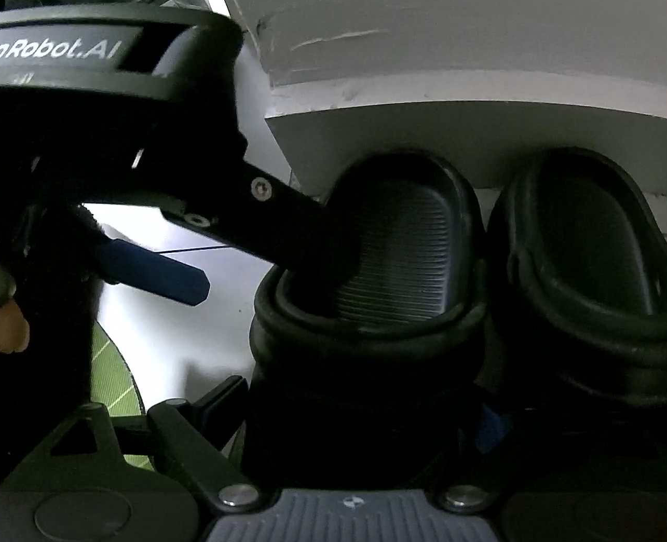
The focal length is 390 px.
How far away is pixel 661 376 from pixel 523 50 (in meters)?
0.160

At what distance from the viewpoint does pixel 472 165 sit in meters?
0.222

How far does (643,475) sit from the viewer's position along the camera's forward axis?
0.156ft

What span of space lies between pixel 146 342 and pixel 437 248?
22.0cm

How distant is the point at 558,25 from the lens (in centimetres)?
13.4

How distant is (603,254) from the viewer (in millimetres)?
154

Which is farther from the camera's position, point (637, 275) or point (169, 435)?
point (637, 275)

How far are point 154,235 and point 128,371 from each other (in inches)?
4.48

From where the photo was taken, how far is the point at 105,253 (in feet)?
0.522

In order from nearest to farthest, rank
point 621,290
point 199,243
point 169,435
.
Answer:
point 169,435 < point 621,290 < point 199,243

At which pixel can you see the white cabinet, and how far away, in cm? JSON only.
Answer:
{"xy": [462, 17], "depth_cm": 14.4}

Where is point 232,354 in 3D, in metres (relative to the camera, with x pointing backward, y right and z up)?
(-0.240, -0.066, -0.053)

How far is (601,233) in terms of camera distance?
159 mm

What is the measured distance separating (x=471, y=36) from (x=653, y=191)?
186mm

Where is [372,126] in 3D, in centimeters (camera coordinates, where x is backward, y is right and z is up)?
(-20.1, 2.1, 7.9)

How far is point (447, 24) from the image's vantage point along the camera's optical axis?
15.0 centimetres

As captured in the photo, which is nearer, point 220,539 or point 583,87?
point 220,539

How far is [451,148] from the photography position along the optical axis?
211 millimetres
